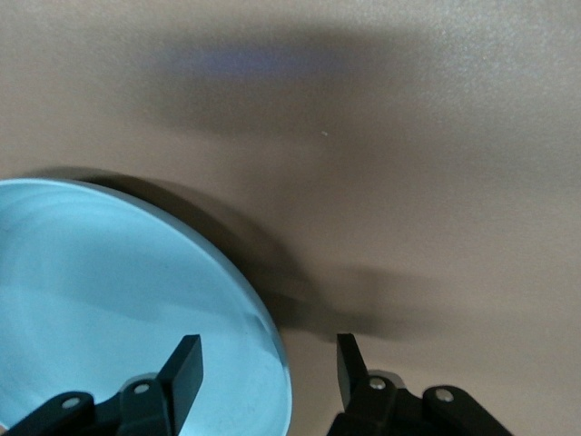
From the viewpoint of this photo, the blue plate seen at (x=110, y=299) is 7 in away.
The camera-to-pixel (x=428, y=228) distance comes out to 6 in.
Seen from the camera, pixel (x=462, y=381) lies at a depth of 7 in.
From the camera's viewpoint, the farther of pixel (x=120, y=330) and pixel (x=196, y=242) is pixel (x=120, y=330).
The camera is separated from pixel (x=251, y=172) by 6 in.
